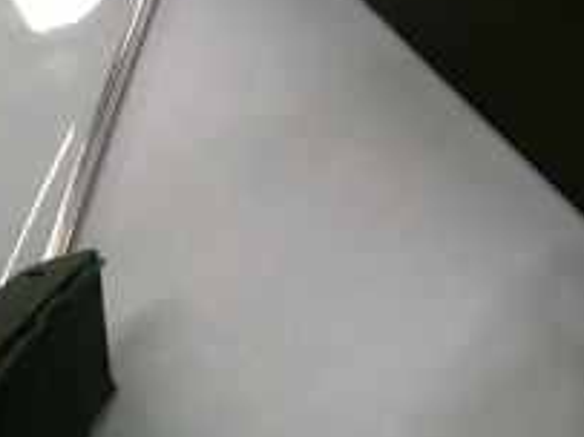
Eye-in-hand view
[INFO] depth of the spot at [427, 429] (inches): 3.8
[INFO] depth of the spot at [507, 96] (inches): 4.6
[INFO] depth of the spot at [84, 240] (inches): 4.6
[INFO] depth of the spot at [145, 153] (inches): 5.0
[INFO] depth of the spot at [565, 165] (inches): 4.4
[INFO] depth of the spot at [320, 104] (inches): 5.2
